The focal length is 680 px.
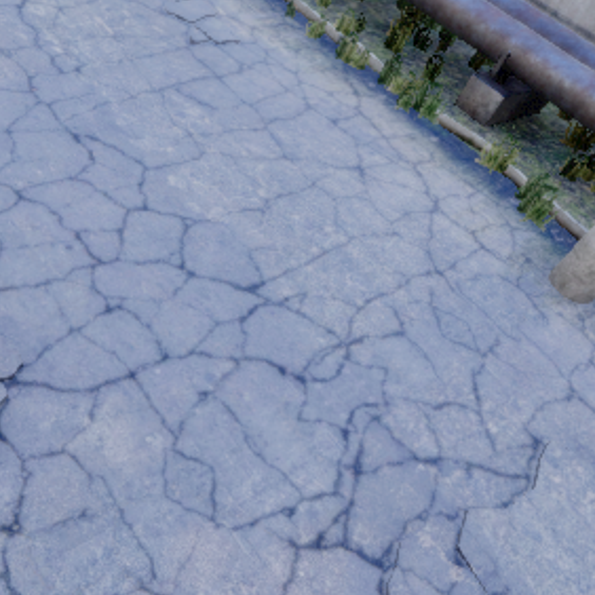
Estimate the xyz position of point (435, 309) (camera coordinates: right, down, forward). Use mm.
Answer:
(1254, 78, 6576)

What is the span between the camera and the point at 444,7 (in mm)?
9451

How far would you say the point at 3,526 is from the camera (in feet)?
12.5

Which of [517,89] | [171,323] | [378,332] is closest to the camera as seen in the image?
[171,323]

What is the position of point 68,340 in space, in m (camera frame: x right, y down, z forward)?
(-1.68, 0.30, 4.77)

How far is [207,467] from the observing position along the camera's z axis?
4563 millimetres

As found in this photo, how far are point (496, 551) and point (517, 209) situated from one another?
15.0 feet

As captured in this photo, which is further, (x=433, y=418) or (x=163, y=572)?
(x=433, y=418)

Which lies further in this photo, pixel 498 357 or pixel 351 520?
pixel 498 357

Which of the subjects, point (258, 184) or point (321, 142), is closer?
point (258, 184)

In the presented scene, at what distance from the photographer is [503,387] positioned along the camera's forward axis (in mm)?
6198

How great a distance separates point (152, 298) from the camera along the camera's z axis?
5.34 metres

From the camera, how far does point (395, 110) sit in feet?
29.8

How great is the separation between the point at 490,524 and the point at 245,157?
4142 mm

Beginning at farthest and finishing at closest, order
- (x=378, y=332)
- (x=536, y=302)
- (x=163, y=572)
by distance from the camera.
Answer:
(x=536, y=302), (x=378, y=332), (x=163, y=572)

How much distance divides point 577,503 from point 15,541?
160 inches

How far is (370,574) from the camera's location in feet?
14.9

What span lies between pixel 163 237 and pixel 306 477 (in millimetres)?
2389

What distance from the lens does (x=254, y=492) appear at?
4581 mm

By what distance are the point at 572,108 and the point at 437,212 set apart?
257 cm

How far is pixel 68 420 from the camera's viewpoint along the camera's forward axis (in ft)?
14.3

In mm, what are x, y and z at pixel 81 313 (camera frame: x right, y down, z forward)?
(-1651, 109, 4972)

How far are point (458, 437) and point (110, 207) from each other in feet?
11.4
